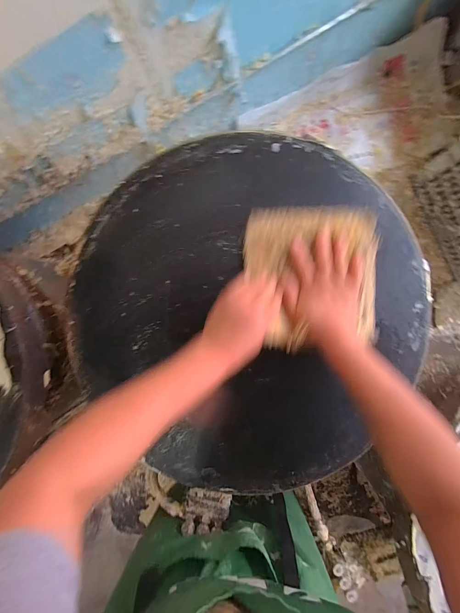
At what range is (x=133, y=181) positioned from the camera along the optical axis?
452mm

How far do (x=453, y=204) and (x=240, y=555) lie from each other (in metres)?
1.258

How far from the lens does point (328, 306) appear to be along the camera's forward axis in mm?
377

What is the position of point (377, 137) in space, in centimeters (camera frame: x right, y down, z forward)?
(63.3, -72.6, 110.5)

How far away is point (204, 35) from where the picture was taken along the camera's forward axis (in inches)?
26.46

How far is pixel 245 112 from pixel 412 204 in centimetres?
81.6

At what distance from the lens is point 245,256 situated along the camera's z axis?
1.370 ft

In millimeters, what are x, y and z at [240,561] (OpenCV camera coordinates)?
(17, 409, 411)

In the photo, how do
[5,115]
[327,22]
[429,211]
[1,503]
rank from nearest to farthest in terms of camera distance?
1. [1,503]
2. [5,115]
3. [327,22]
4. [429,211]

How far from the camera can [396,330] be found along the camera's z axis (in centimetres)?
42.1

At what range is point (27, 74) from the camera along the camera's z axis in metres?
0.571

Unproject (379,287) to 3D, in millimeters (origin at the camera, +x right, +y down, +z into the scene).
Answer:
(245, -30, 420)

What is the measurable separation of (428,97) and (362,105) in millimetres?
290

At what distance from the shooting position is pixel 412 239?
0.426 metres

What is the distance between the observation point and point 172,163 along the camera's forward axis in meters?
0.440

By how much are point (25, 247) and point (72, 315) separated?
1029 millimetres

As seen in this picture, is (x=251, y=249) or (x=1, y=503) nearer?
(x=1, y=503)

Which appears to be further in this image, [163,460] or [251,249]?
[163,460]

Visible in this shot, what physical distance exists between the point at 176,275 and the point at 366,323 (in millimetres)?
319

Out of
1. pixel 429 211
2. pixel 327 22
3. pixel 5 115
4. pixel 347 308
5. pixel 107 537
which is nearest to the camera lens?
pixel 347 308

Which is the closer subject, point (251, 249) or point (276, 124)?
point (251, 249)

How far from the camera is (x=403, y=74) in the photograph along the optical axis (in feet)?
3.385

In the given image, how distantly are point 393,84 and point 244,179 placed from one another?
1131 millimetres
